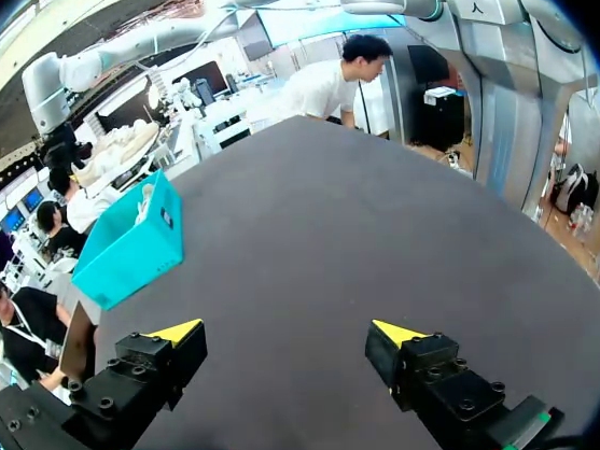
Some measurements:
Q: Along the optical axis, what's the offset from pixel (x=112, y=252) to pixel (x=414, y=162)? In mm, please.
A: Depth difference is 137 mm.
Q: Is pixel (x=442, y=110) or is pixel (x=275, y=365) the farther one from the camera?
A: pixel (x=442, y=110)
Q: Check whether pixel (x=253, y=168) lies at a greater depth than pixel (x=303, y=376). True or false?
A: true
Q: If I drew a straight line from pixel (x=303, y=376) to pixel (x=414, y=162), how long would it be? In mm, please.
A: About 517 mm.
